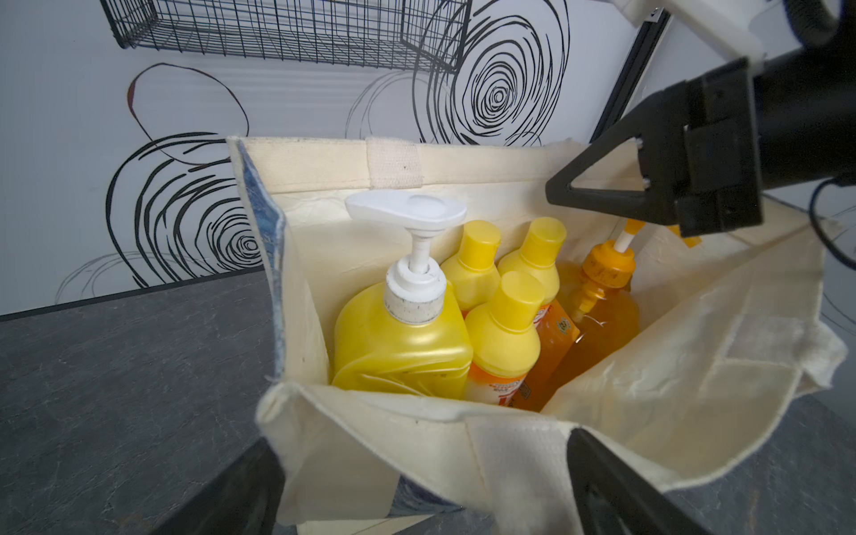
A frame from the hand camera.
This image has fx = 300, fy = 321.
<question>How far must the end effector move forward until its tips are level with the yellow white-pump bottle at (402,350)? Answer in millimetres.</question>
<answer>68 millimetres.</answer>
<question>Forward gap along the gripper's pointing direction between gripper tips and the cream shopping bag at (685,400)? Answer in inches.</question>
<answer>1.8 inches.</answer>
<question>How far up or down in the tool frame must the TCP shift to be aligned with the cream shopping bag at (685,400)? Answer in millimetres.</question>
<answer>Down: 35 millimetres.</answer>
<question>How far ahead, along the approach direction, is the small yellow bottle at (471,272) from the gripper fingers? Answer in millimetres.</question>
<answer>138 millimetres.</answer>
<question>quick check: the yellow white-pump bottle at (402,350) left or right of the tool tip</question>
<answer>Left.</answer>
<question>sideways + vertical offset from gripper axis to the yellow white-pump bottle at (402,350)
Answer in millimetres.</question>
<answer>Left: 13 millimetres, then down: 25 millimetres.</answer>
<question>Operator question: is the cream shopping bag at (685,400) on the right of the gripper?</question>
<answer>Yes.</answer>
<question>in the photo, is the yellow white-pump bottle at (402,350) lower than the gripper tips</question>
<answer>No.</answer>
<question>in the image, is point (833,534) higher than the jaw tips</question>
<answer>No.</answer>
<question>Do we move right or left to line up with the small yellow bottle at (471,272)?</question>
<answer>Right.</answer>
